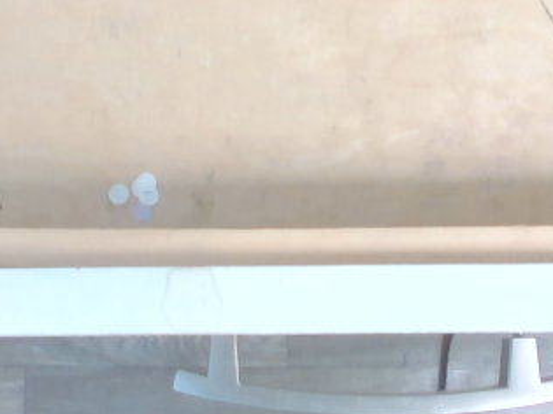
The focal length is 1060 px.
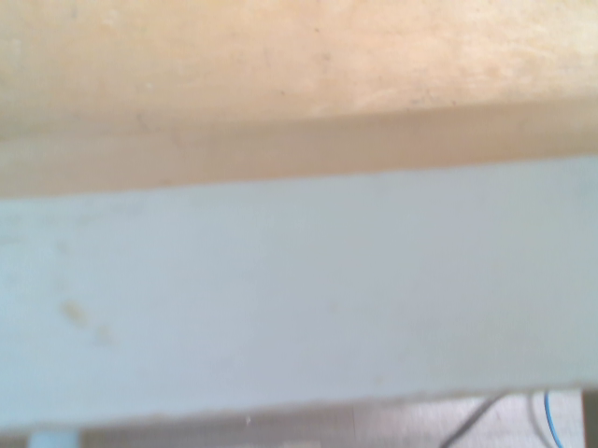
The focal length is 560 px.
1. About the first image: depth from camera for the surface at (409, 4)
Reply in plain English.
Looks like 43.2cm.
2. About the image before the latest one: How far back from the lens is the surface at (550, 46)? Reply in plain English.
43.5cm.
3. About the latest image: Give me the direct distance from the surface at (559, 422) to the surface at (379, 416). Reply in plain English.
Around 26.5cm, point to point.
